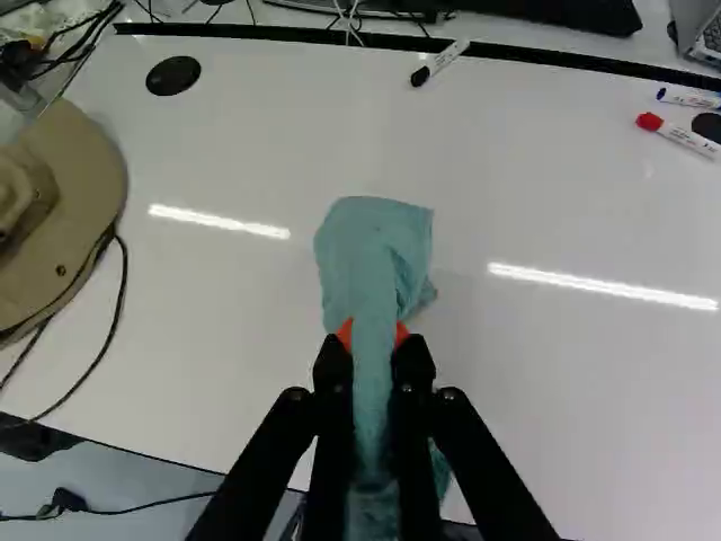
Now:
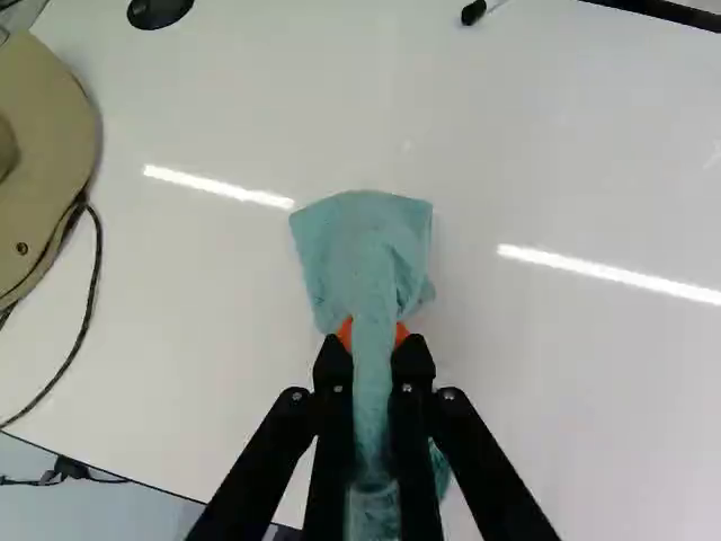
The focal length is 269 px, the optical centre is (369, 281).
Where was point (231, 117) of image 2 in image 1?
[234, 163]
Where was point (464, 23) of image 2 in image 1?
[414, 85]
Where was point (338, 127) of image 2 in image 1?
[319, 168]
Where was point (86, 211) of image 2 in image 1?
[114, 239]
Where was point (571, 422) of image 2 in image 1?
[512, 392]
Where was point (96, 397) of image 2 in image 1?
[119, 391]
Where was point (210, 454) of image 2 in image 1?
[215, 433]
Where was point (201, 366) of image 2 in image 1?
[208, 361]
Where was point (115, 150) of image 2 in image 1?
[139, 191]
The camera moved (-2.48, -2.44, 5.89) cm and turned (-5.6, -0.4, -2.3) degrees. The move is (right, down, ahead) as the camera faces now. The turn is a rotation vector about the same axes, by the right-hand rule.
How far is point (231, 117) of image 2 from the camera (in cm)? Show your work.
Same point in image 1: (234, 163)
Lens distortion: small
Corrected for the turn = (234, 163) rotated by (5.6, 0.4, 2.3) degrees = (235, 125)
Disparity in y = 125 - 117 = 8 px, too small to triangulate
Depth by eye ≈ 28.4 cm
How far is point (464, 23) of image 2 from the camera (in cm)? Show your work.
Same point in image 1: (414, 85)
Lens distortion: too large to triangulate
Depth by eye ≈ 29.9 cm
